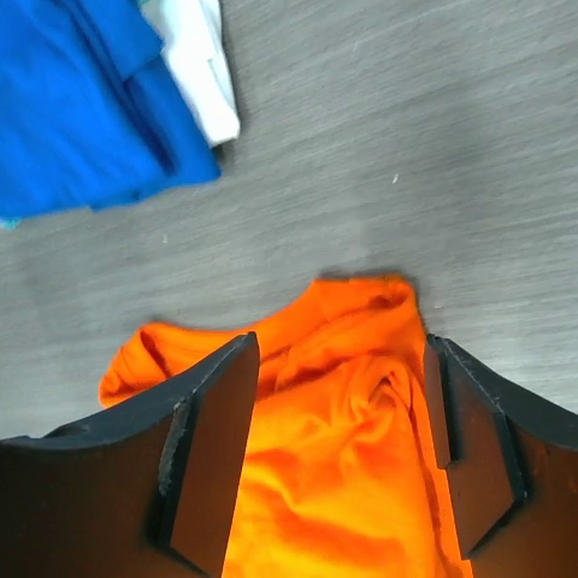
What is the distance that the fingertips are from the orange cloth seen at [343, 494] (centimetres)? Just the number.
11.9
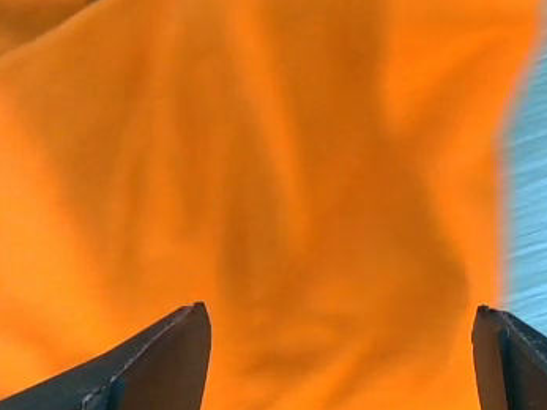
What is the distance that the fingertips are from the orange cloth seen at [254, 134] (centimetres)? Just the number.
5.4
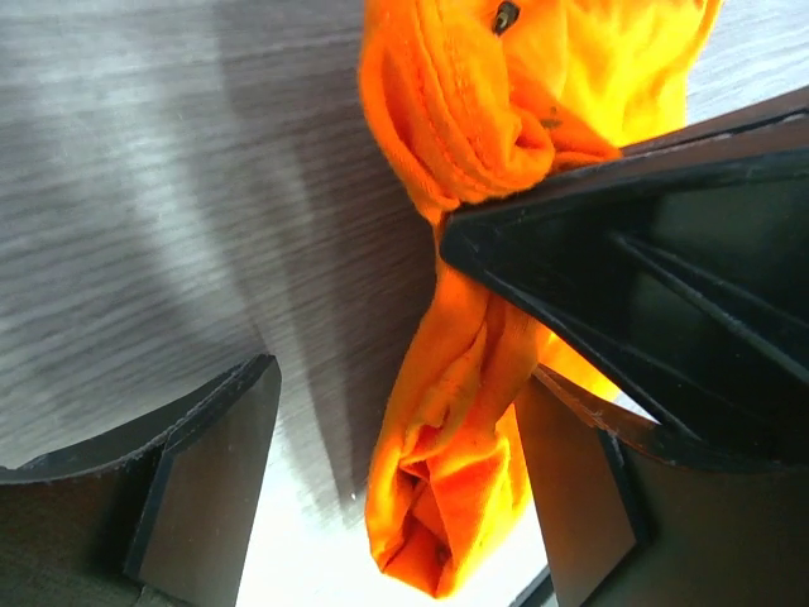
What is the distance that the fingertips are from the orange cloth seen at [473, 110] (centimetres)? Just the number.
8.6
